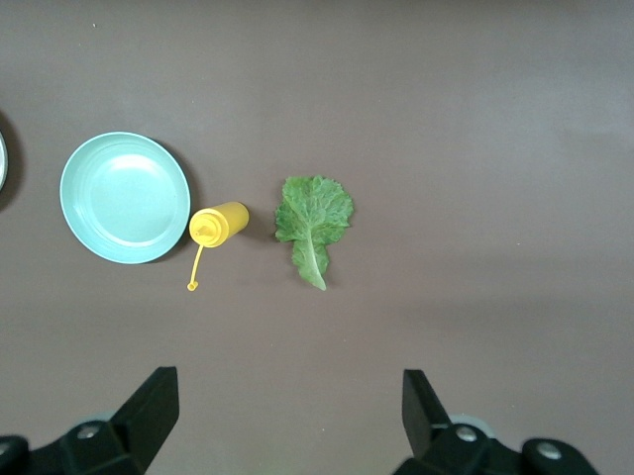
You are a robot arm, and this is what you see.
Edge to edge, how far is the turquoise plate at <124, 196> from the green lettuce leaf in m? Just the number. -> 0.131
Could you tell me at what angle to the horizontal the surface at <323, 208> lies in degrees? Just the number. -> 18
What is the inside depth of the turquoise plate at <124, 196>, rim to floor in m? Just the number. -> 0.018
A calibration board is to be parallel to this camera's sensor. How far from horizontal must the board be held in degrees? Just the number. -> 10
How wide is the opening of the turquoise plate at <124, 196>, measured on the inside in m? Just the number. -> 0.185
